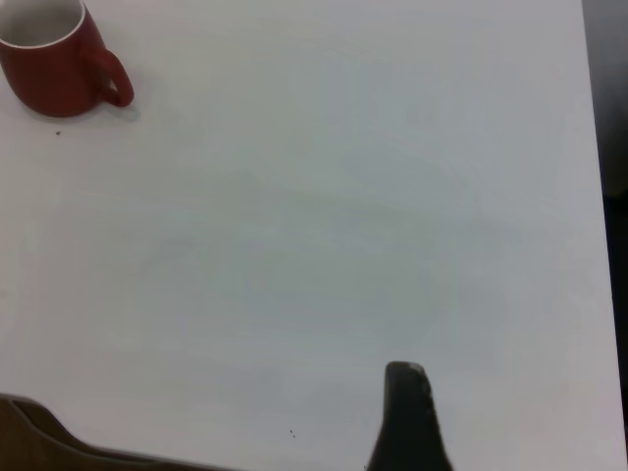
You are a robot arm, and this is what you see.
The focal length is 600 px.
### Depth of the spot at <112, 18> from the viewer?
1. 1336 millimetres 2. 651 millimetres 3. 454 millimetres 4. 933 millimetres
2. 651 millimetres

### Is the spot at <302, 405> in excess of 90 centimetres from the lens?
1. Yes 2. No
2. No

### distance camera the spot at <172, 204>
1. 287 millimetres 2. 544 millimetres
2. 544 millimetres

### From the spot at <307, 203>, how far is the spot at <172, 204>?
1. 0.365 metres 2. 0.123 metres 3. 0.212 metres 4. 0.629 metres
2. 0.123 metres

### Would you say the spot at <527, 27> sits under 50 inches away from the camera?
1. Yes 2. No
1. Yes

